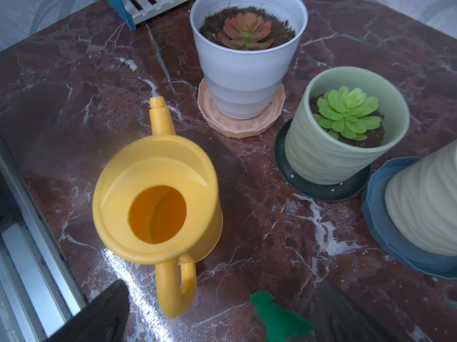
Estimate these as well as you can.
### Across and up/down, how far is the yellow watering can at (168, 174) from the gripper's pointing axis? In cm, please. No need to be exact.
left by 4 cm and up by 2 cm

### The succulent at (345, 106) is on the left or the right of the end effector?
right

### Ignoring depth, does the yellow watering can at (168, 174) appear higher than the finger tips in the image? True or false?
true

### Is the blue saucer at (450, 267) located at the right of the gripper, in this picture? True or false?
true

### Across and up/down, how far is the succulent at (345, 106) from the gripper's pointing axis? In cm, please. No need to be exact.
right by 13 cm and up by 6 cm

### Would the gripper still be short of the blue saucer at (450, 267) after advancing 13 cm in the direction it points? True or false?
false

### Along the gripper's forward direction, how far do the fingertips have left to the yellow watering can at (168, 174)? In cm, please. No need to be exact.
8 cm

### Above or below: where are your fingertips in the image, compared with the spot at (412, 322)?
above

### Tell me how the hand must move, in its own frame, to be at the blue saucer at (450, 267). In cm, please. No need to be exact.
right by 26 cm, down by 10 cm and forward by 10 cm

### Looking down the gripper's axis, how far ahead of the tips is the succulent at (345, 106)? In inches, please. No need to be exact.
6 in

